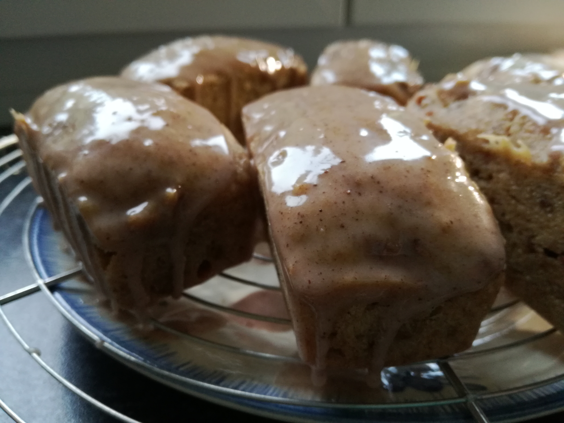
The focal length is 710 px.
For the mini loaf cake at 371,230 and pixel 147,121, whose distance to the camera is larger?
Pixel 147,121.
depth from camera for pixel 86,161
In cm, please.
I'd estimate 20 centimetres.
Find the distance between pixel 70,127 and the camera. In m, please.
Roughly 0.21 metres.
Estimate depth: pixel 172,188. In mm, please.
I'd estimate 196 millimetres.
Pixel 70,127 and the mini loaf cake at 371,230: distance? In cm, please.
Around 10 centimetres.
